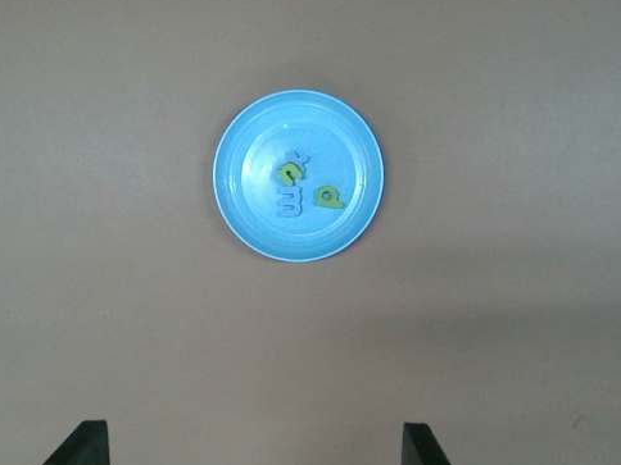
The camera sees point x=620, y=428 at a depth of 640 millimetres.
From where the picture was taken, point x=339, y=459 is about 636 millimetres away.
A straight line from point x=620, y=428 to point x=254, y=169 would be 571 millimetres long.
